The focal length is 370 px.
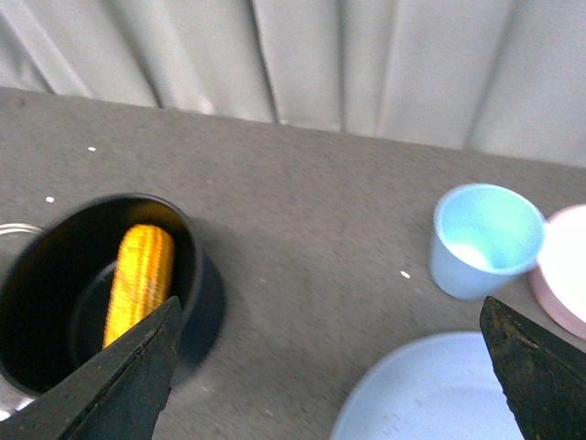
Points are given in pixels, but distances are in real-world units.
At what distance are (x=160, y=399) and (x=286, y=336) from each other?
9.88 inches

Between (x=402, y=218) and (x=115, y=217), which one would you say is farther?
(x=402, y=218)

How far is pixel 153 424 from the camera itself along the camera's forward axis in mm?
84

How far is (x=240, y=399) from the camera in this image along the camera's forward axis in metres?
0.307

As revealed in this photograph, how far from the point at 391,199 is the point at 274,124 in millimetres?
189

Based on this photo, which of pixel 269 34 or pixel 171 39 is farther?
pixel 171 39

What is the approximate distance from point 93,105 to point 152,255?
1.158 feet

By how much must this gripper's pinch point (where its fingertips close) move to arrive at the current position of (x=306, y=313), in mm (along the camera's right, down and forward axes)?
(4, 60, 237)

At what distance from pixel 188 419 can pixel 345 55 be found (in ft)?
1.241

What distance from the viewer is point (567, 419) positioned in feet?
0.230

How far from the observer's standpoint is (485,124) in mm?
394

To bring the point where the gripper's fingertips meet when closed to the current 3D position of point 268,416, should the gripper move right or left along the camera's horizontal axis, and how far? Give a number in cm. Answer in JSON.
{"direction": "left", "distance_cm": 2.8}

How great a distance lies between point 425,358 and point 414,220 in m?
0.144

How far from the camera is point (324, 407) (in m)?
0.293

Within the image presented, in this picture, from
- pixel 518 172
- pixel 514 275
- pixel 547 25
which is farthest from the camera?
pixel 518 172

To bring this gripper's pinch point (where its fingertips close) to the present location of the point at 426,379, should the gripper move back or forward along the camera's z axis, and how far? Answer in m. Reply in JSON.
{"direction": "forward", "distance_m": 0.181}

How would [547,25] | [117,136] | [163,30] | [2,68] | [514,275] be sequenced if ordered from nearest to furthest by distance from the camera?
[514,275] → [547,25] → [163,30] → [117,136] → [2,68]

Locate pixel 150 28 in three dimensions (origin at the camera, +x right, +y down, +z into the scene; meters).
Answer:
(-0.165, -0.226, 0.417)

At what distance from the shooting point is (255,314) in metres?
0.344

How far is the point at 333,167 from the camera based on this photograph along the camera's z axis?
42.4 cm

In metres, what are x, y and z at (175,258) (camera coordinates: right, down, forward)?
(-0.120, 0.034, 0.368)

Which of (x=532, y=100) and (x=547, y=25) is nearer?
(x=547, y=25)

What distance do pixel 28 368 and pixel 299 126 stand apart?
37.0 cm

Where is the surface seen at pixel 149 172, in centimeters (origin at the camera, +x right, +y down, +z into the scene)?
(-18.4, -6.6, 46.4)

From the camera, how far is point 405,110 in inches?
15.39

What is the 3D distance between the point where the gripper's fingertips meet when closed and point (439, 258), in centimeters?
22.1

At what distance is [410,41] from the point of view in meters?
0.316
